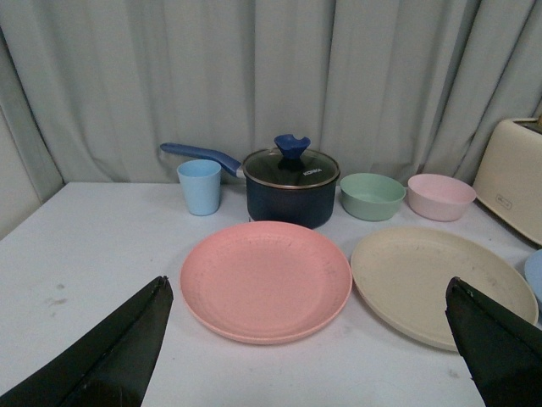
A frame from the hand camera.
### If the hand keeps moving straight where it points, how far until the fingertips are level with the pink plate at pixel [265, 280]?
Approximately 27.9 centimetres

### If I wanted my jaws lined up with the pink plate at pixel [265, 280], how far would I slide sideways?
Left: 1.6 centimetres

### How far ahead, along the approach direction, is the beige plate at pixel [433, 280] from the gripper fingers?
Approximately 27.9 centimetres

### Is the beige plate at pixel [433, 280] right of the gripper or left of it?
Right

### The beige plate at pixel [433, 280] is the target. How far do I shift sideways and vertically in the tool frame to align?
Right: 21.9 centimetres, down: 25.2 centimetres

